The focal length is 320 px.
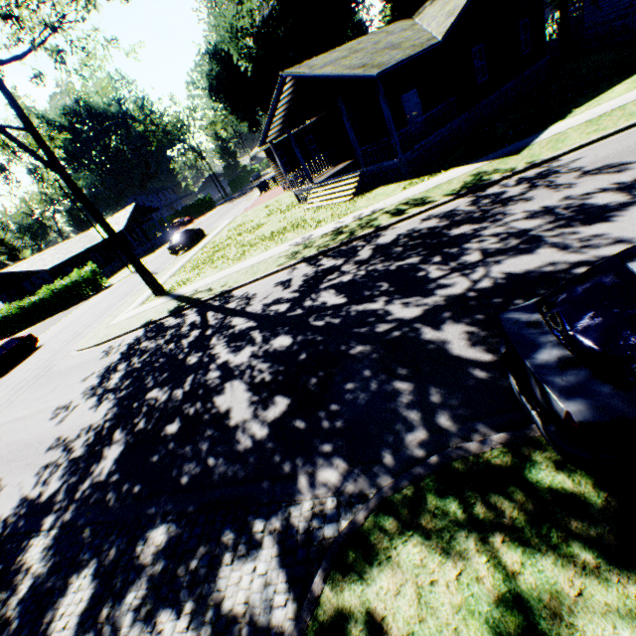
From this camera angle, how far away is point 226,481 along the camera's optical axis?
5121 millimetres

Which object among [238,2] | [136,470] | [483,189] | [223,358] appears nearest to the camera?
[136,470]

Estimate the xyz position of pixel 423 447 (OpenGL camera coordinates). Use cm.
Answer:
(137, -167, -411)

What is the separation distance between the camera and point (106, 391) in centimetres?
1057

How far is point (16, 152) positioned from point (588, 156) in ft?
76.2

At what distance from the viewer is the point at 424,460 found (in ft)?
13.0

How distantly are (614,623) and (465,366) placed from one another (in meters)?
2.98

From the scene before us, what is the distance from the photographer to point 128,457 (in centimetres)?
688

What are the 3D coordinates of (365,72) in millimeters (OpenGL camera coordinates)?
(1913, 9970, -12891)

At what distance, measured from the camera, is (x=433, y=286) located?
700 cm

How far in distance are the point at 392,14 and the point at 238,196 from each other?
119 feet

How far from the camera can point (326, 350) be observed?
6832mm

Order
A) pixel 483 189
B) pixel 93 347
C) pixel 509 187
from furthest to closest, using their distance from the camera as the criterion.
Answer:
1. pixel 93 347
2. pixel 483 189
3. pixel 509 187

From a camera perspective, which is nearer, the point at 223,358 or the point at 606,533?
the point at 606,533

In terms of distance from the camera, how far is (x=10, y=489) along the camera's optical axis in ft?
26.4

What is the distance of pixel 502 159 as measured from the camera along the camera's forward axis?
11.4m

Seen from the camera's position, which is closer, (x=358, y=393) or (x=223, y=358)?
(x=358, y=393)

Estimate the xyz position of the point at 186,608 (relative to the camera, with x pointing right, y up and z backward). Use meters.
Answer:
(-1.56, -3.44, -3.77)

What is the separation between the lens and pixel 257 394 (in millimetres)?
6656

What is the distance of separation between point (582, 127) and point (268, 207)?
23416 mm

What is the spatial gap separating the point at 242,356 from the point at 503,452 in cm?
624

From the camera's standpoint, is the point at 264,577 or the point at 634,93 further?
the point at 634,93

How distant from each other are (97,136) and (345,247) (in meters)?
92.0
